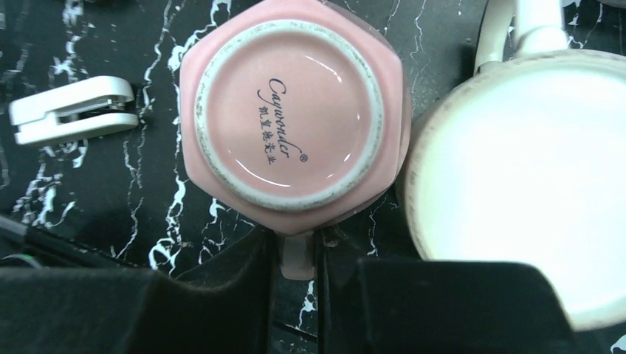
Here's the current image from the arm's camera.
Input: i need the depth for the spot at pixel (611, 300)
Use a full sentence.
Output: The spot at pixel (611, 300) lies at roughly 4.3 in from the camera.
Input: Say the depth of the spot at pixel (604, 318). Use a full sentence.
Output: Along the camera's viewing axis, the spot at pixel (604, 318) is 4.4 in out.
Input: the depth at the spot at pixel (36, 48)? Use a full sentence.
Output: Seen from the camera, the spot at pixel (36, 48) lies at a depth of 11.1 in.
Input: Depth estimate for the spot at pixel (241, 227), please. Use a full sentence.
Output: From the viewpoint of this photo, the spot at pixel (241, 227) is 10.2 in away.
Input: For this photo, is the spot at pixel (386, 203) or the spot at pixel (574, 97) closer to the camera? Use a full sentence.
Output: Weighing the spot at pixel (386, 203) against the spot at pixel (574, 97) for camera distance, the nearer is the spot at pixel (574, 97).
